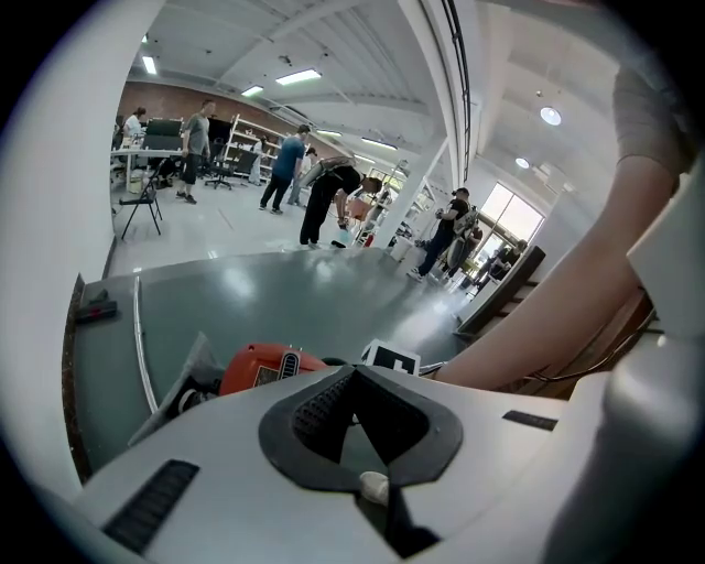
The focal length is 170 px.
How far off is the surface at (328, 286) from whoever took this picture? Approximately 4.6 ft
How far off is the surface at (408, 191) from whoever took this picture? Approximately 8.8 ft
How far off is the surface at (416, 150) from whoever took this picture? Approximately 11.6 ft
